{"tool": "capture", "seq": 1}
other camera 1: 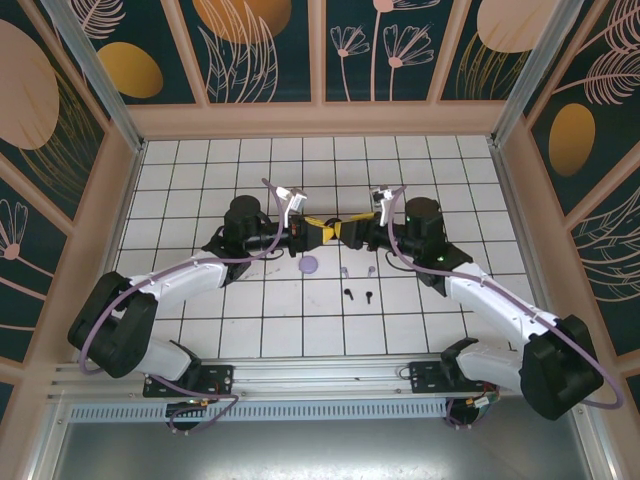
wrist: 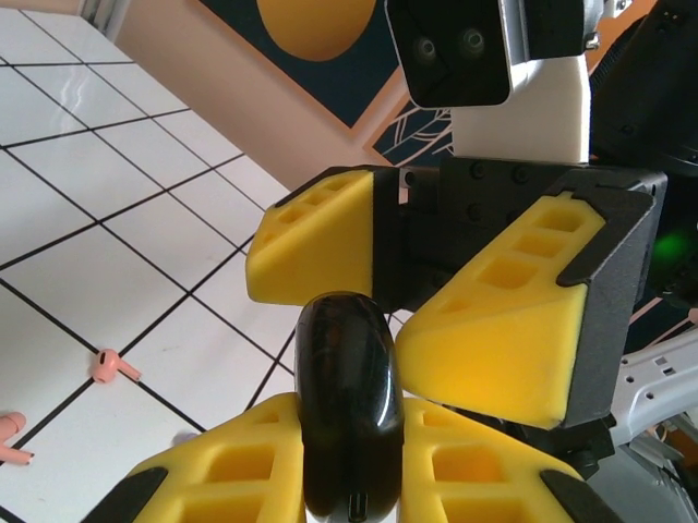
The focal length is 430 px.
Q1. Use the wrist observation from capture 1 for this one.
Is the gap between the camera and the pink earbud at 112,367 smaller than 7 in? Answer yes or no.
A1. No.

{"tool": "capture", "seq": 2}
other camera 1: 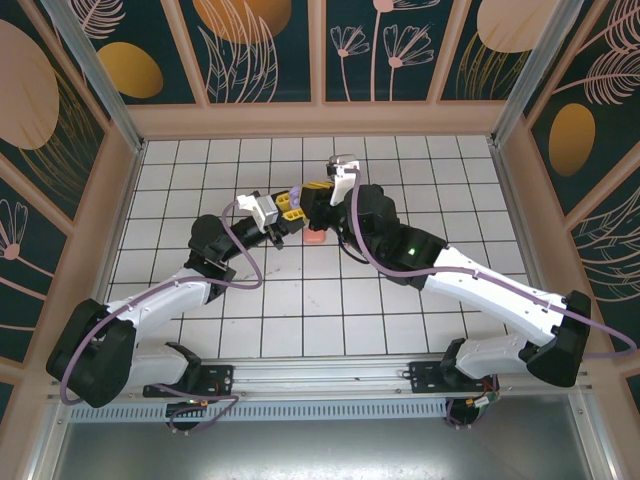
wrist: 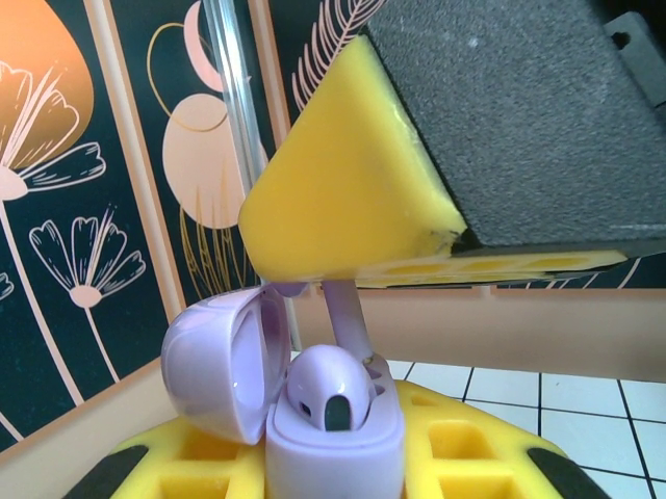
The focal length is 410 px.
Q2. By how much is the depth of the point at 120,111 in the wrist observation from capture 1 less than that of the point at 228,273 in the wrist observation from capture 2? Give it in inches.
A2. 11.5 in.

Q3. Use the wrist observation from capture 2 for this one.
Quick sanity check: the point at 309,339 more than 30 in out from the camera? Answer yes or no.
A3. Yes.

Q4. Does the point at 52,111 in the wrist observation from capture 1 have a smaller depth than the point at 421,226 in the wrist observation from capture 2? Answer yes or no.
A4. No.

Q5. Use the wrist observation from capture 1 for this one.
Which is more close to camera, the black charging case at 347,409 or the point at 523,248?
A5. The black charging case at 347,409.

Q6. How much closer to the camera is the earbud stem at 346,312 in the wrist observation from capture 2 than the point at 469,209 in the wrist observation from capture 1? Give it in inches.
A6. 3.0 in.

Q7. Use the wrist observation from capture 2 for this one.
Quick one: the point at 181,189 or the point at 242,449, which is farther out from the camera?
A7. The point at 181,189.

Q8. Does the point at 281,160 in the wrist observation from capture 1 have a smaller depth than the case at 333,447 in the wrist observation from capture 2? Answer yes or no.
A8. No.

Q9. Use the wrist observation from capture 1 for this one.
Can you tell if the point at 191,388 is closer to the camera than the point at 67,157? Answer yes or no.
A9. Yes.

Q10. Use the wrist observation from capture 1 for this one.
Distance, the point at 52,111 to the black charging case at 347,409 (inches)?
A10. 19.9 in.

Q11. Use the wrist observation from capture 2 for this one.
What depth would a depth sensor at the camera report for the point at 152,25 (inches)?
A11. 26.3 in.

